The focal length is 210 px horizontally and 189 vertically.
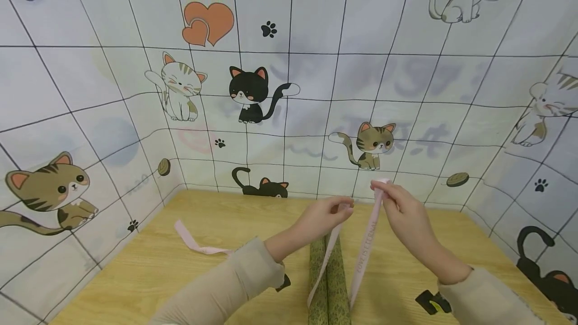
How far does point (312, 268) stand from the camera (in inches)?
19.08

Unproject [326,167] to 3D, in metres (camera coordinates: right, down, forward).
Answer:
(0.131, 0.015, 0.690)

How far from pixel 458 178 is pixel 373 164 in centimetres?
25.4

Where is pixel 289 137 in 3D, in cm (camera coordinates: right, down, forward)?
(1.3, -8.7, 64.1)

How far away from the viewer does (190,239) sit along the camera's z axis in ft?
1.90

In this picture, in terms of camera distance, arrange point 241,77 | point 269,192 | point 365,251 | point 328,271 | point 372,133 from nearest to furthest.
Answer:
point 365,251
point 328,271
point 241,77
point 372,133
point 269,192

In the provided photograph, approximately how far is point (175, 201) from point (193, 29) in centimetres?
56.2

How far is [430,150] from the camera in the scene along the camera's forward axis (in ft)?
2.04

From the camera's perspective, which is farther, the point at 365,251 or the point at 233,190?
the point at 233,190

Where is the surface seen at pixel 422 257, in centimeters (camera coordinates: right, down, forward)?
(18.7, 14.4, 29.3)

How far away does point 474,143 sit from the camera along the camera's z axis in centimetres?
59.1

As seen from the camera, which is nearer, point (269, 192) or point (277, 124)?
point (277, 124)

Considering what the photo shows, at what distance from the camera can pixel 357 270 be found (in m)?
0.40

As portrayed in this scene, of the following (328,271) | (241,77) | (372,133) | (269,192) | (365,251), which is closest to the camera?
(365,251)

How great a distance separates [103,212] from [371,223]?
22.96 inches

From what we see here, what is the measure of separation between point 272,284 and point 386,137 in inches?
20.42

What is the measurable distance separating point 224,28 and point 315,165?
0.47 meters

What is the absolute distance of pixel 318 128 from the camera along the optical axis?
61.7 centimetres

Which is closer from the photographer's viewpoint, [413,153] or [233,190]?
[413,153]

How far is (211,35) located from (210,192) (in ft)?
1.77

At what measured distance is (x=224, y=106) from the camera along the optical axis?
0.60 meters

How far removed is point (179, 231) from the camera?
0.60m

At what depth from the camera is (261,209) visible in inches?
28.00
